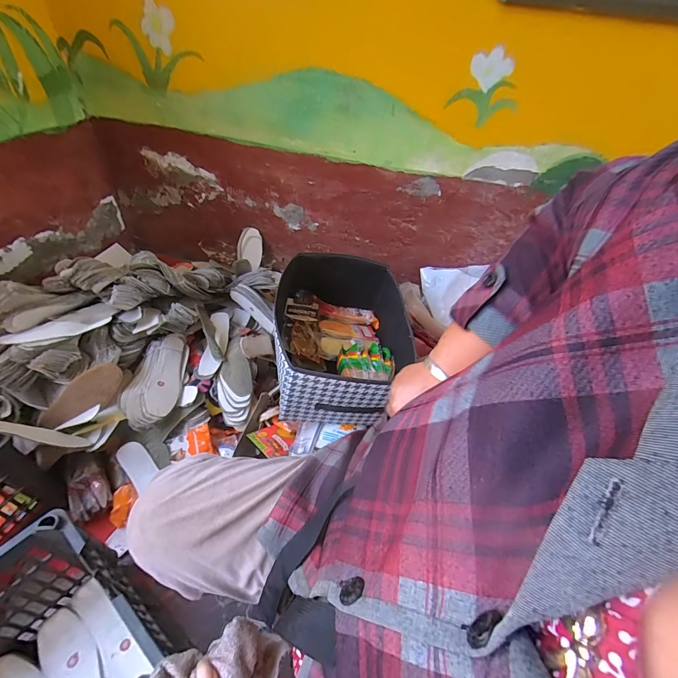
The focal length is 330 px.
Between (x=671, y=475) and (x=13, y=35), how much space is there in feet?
5.300

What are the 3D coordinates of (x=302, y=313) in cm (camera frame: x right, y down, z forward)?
(-10.3, -7.2, 94.9)

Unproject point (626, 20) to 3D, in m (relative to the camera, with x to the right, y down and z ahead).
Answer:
(0.690, -0.765, 0.805)

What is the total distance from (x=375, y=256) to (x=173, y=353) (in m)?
0.813

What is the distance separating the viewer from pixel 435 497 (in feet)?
0.603

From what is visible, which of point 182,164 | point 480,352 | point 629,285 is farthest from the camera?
point 182,164

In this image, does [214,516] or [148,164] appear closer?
[214,516]

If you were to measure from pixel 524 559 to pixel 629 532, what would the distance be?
5.1 centimetres

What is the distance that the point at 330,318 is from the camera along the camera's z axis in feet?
3.282

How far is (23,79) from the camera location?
1.003 metres

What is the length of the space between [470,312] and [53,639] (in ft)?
2.750

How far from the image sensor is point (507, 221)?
1.120 m

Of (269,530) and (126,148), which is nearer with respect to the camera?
(269,530)

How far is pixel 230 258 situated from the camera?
148.0 centimetres

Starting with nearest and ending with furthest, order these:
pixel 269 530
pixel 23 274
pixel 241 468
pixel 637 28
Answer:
pixel 269 530, pixel 241 468, pixel 637 28, pixel 23 274

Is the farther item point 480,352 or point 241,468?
point 241,468

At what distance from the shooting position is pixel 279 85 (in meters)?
1.023

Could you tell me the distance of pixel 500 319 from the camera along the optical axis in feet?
1.096

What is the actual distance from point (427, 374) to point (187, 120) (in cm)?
128.1

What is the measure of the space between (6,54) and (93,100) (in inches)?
10.12

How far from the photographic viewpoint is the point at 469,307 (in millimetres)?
344

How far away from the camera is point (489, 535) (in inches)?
6.36

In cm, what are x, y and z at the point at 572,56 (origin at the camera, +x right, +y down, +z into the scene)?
(58.7, -71.0, 84.1)
